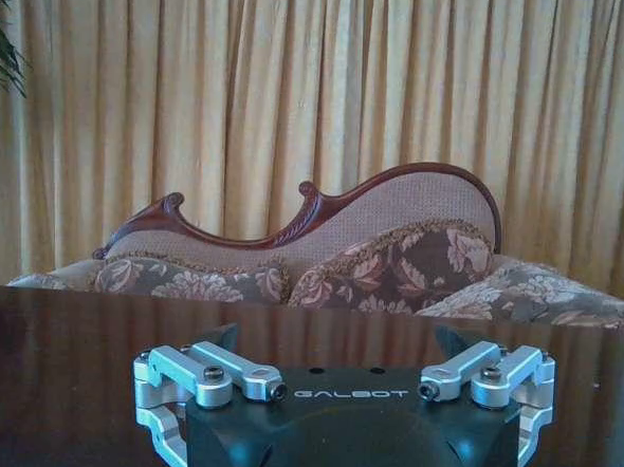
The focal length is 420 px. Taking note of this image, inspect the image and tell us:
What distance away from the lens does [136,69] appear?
2.206 meters

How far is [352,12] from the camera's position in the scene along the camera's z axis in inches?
83.17

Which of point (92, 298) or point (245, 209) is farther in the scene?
point (245, 209)

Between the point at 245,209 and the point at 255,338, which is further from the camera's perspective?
the point at 245,209

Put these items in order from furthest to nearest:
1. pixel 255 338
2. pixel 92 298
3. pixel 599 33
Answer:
pixel 599 33, pixel 92 298, pixel 255 338

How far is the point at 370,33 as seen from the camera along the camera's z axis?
216.4cm

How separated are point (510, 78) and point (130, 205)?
2156 mm

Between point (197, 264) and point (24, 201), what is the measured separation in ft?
4.464

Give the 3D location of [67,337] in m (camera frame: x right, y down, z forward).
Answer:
(-0.251, 0.107, 0.423)

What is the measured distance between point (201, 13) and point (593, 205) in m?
2.355

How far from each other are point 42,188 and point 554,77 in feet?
9.335

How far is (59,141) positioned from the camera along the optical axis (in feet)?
7.388

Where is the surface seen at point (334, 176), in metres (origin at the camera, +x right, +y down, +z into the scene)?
(0.121, -0.299, 2.188)

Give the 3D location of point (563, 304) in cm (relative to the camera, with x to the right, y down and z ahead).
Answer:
(63.9, 18.2, 103.7)

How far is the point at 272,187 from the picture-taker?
2.260 metres

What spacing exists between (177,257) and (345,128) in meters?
1.092

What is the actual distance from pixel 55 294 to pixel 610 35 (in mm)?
2705

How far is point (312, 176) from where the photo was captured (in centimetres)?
221.1

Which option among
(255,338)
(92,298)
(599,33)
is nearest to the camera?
(255,338)

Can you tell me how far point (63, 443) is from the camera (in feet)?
0.871

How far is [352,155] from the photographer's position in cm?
220.6

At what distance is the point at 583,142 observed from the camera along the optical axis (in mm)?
2166

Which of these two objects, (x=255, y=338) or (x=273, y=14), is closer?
(x=255, y=338)
